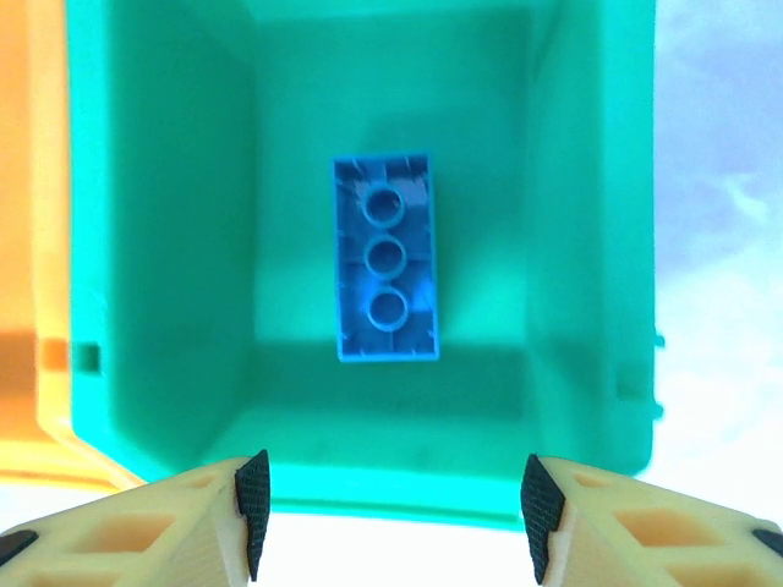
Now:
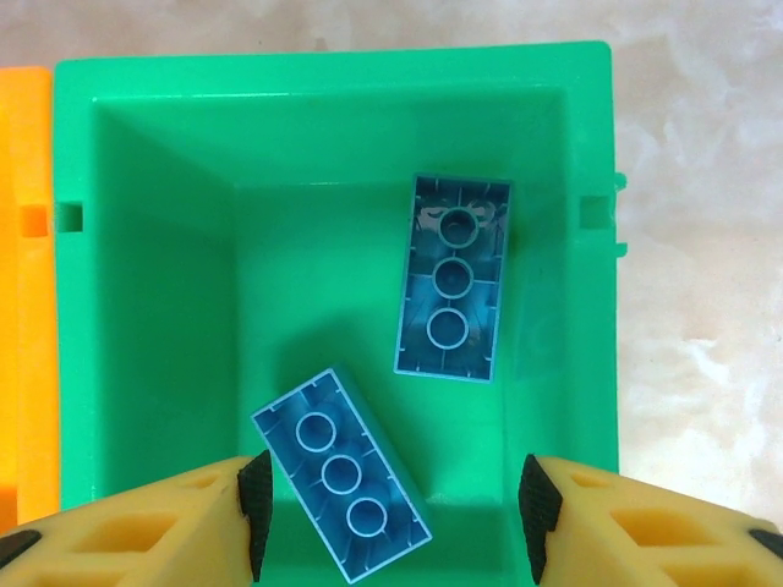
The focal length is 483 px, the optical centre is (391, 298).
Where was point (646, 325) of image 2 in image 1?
[679, 159]
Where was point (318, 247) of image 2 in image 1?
[339, 84]
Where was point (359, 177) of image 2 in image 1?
[380, 4]
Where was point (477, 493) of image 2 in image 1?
[498, 333]
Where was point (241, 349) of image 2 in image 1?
[261, 188]
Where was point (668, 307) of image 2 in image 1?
[703, 139]
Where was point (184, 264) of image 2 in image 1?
[203, 64]
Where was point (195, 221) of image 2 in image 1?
[215, 29]
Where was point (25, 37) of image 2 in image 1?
out of view
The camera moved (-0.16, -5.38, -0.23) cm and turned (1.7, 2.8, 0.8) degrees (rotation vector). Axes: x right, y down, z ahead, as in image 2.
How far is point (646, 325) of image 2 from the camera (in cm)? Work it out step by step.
Match in image 1: (679, 159)
Lens distortion: small
Corrected for the turn = (679, 159) rotated by (-1.7, -2.8, -0.8) degrees = (644, 174)
Shift in y = 174 - 325 = -151 px
Pixels from centre = 174 - 298 = -124 px
Depth = (focal length * move down - pixels from centre * move ahead) / shift = (483 * (-5.38) - (-124) * (-0.23)) / (-151) = (-2598.54 - 28.52) / (-151) = -2627.06 / (-151) = 17.4 cm
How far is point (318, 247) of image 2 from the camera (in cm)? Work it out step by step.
Match in image 1: (339, 84)
Lens distortion: small
Corrected for the turn = (339, 84) rotated by (-1.7, -2.8, -0.8) degrees = (313, 100)
Shift in y = 100 - 247 = -147 px
Pixels from centre = 100 - 298 = -198 px
Depth = (focal length * move down - pixels from centre * move ahead) / shift = (483 * (-5.38) - (-198) * (-0.23)) / (-147) = (-2598.54 - 45.54) / (-147) = -2644.08 / (-147) = 18.0 cm
